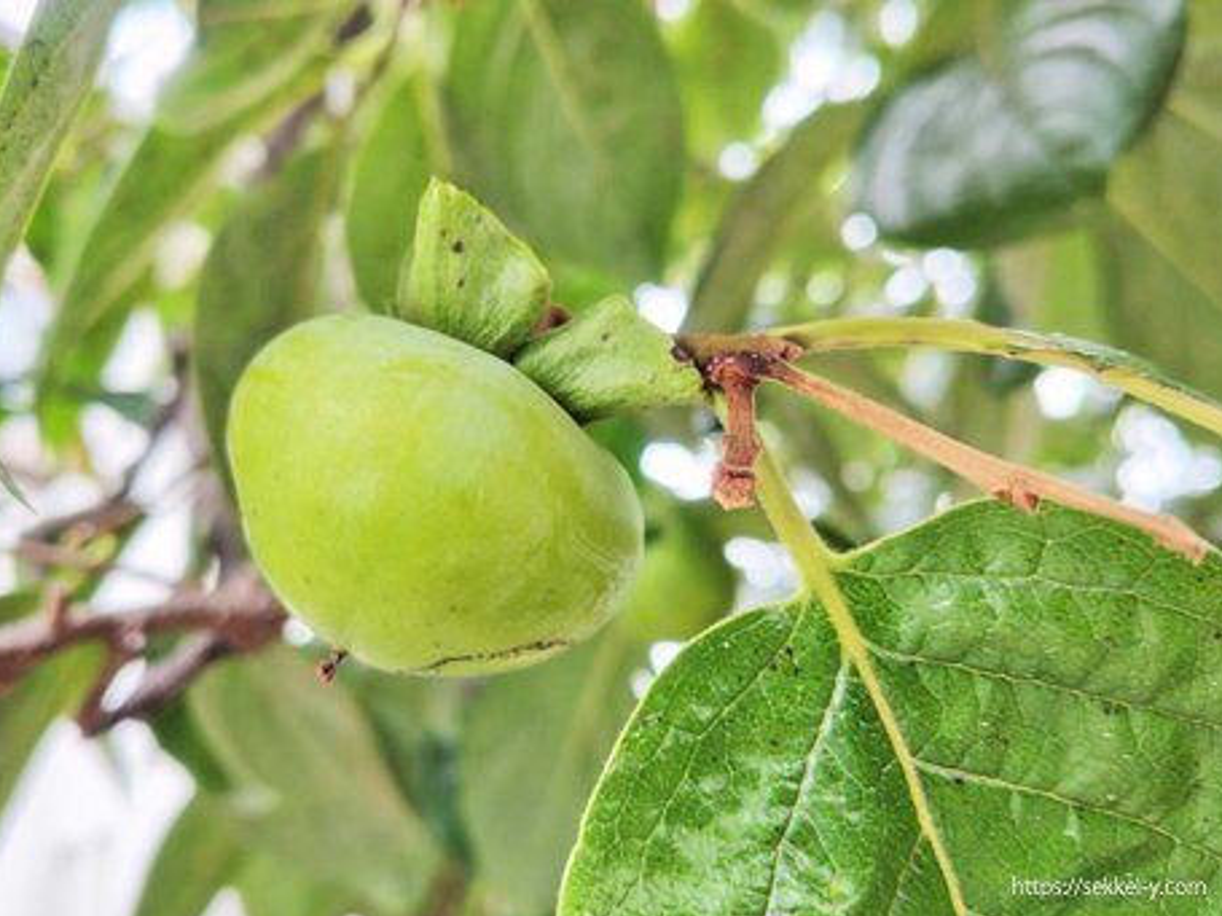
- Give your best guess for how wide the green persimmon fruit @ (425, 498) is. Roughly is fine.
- 49 mm
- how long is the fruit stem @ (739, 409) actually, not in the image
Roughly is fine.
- 18 mm
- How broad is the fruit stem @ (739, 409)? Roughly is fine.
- 3 mm
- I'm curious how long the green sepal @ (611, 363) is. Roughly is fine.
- 21 mm
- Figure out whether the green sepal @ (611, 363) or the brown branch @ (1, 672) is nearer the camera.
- the green sepal
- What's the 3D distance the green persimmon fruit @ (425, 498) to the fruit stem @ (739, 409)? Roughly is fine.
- 37 mm
